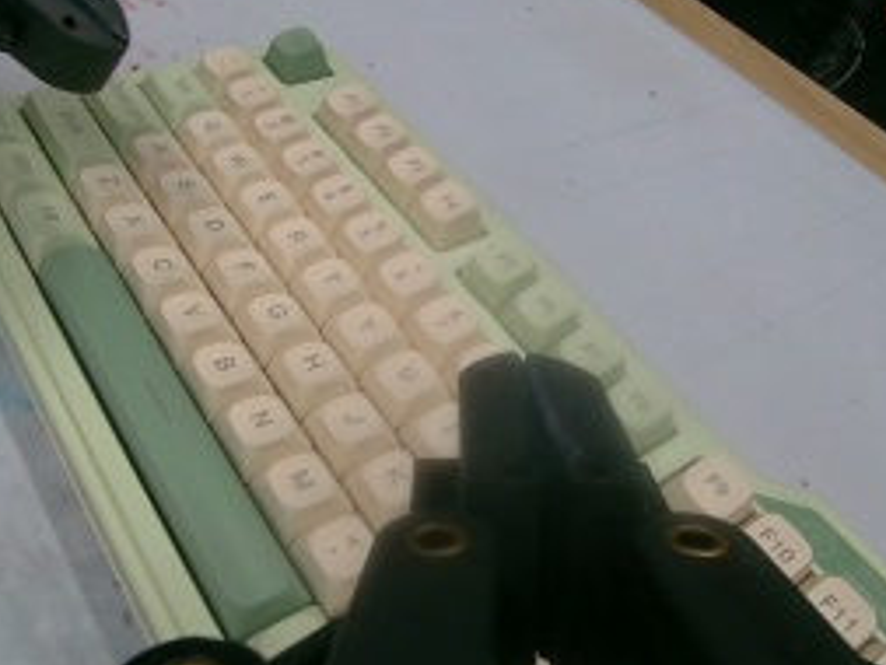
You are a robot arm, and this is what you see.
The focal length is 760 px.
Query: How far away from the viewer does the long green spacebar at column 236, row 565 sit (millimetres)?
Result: About 156 mm
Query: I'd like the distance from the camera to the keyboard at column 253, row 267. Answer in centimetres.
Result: About 20.6 cm
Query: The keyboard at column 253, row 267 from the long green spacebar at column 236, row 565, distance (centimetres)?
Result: About 8.6 cm
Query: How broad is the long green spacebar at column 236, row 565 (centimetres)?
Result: About 1.7 cm
